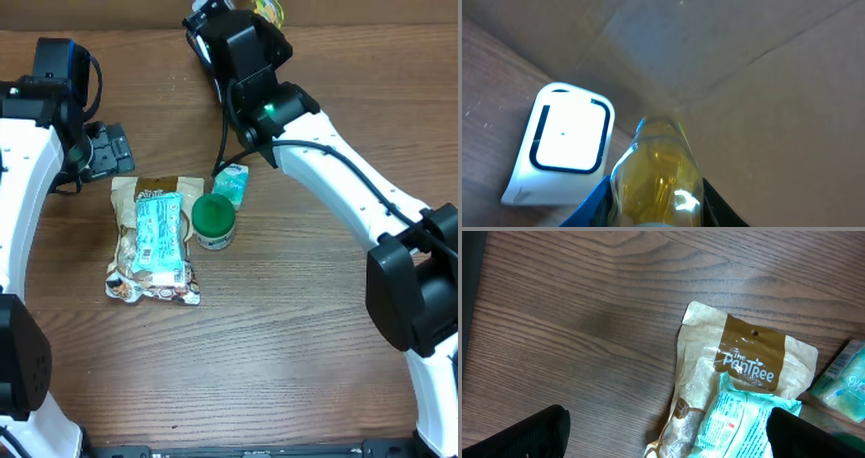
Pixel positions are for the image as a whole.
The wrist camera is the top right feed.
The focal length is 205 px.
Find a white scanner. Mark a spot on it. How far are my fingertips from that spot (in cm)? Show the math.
Where the fingertips would meet: at (661, 187), depth ≈ 9.5 cm
White scanner: at (565, 148), depth ≈ 20.8 cm
Forward = object depth − fingertip depth = 20.8 − 9.5 = 11.3 cm
Right of the fingertips ≈ -9.8 cm
Down from the fingertips ≈ 0.2 cm
Straight-line distance = √(forward² + right² + down²) = √(11.3² + (-9.8)² + 0.2²) = 15.0 cm
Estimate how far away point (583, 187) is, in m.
0.219
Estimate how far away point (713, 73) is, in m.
0.243
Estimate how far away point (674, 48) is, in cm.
23.6
